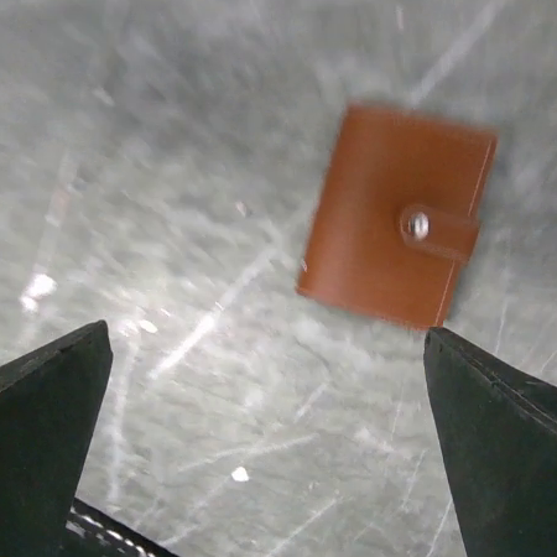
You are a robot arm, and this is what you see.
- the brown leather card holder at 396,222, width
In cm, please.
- 8.1 cm
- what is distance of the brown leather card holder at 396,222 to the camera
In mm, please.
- 273 mm
